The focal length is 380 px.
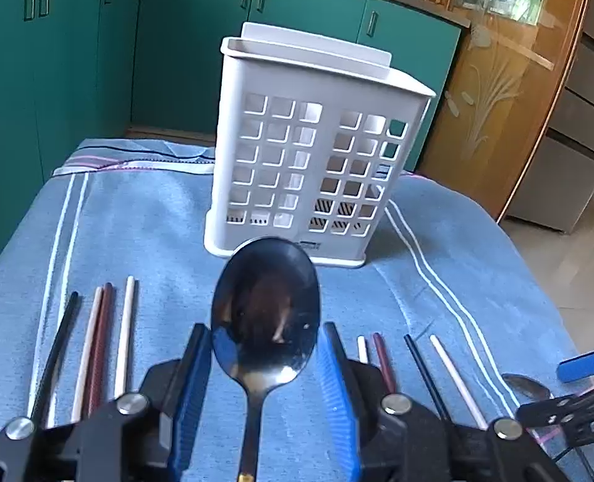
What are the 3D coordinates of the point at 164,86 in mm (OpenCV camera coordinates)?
(-515, -614, 1359)

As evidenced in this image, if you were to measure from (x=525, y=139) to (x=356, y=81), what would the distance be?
102.0cm

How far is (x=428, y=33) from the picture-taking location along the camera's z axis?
4.199 ft

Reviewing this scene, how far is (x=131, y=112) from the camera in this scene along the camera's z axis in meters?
1.41

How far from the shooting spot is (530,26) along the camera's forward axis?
914mm

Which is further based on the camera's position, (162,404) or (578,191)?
(578,191)

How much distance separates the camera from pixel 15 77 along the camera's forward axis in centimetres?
54.8

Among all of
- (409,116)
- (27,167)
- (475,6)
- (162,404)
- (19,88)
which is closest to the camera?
(162,404)

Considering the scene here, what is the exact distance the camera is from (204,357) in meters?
0.11

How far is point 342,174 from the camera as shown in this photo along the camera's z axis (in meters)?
0.26

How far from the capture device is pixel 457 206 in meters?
0.44

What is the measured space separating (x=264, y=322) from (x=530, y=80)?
1.21 m

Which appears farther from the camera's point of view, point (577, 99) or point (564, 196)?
point (564, 196)

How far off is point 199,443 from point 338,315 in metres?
0.14

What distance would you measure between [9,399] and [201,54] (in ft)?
4.62

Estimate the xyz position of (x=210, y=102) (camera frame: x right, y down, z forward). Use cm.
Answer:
(-33.8, -55.2, 142.4)

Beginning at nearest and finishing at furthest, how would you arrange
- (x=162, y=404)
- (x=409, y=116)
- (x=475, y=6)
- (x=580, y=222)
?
1. (x=162, y=404)
2. (x=409, y=116)
3. (x=475, y=6)
4. (x=580, y=222)

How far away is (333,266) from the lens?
0.31m

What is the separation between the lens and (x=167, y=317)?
0.768 feet

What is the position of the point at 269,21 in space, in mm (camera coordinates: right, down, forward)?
(-85, -806, 1239)

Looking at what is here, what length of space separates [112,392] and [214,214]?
5.74 inches

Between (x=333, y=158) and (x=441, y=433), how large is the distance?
21.0 centimetres

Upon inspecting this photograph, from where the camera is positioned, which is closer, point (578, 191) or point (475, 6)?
point (475, 6)
